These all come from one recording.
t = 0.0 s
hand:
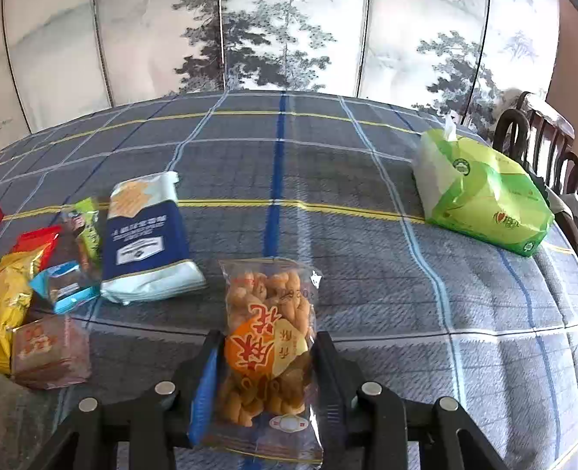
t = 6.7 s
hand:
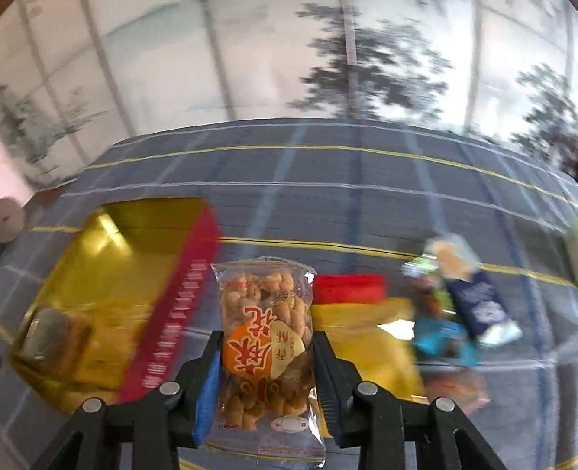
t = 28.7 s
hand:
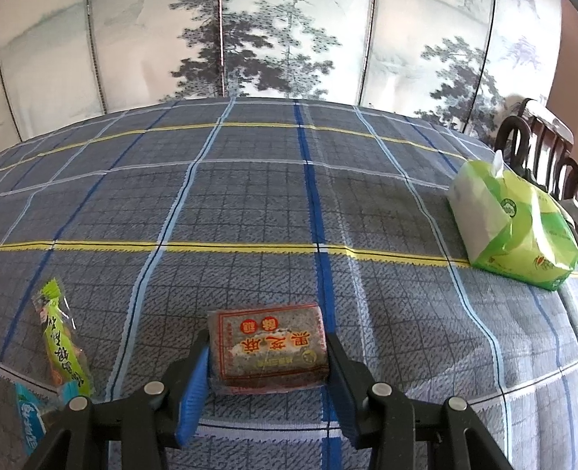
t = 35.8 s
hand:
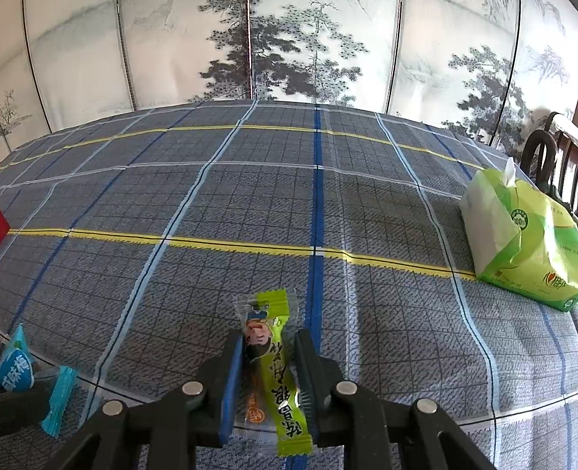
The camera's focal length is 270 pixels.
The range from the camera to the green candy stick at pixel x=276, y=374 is 0.100 m.
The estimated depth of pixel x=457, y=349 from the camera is 0.118 m.
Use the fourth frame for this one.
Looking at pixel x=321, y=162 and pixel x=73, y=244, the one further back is pixel x=321, y=162.
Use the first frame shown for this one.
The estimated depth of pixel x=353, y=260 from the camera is 0.163 m.
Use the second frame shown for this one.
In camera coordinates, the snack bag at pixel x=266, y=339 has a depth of 0.099 m.
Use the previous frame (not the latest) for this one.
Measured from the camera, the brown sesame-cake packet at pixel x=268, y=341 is 0.100 m away.
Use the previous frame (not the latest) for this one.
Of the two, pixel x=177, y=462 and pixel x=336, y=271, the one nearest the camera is pixel x=177, y=462.
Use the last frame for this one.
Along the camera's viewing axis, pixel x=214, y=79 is 0.791 m out.
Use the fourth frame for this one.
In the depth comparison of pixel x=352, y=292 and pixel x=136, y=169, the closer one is pixel x=352, y=292.
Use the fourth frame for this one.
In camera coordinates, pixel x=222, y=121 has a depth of 0.349 m.
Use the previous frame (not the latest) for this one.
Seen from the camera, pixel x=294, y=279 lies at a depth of 0.151 m.
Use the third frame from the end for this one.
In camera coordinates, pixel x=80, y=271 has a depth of 0.253 m.
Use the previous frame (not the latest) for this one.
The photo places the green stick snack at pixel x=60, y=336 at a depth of 0.093 m.
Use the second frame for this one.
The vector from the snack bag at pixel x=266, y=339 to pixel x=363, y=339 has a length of 0.085 m.
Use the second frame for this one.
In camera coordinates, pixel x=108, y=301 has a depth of 0.226 m.
